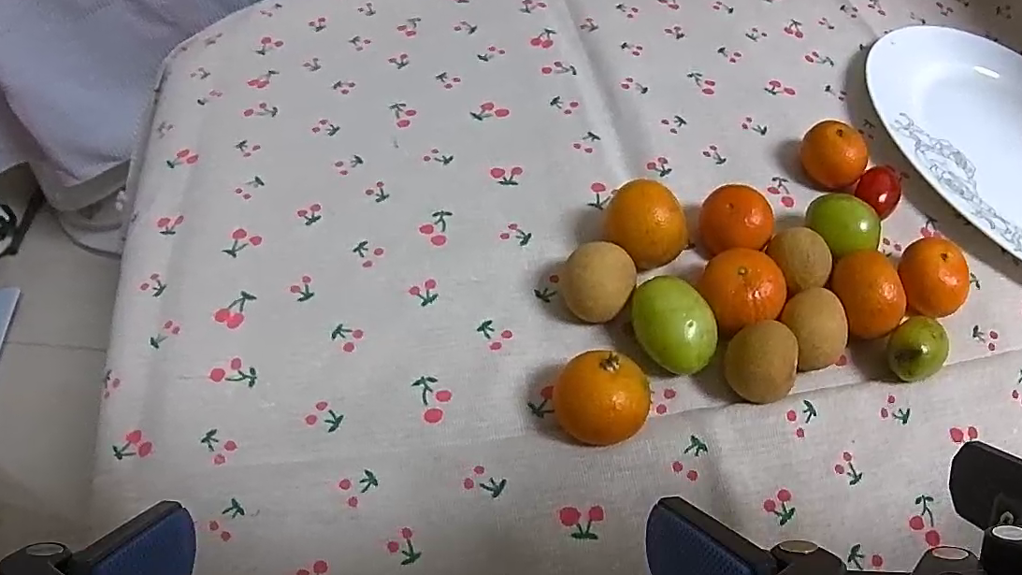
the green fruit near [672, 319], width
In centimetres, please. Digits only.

3.5

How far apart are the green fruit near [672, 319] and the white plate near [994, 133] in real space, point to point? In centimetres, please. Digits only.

25.8

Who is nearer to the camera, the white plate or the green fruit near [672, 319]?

green fruit

